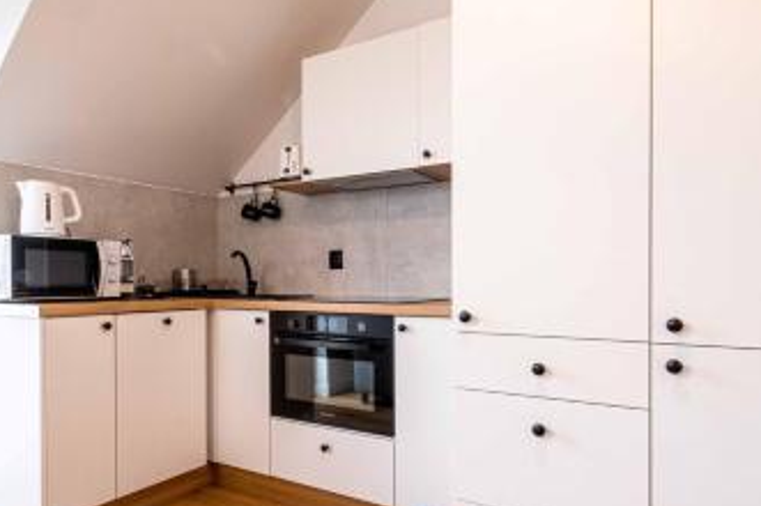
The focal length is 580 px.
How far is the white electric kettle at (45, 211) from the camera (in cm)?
233.4
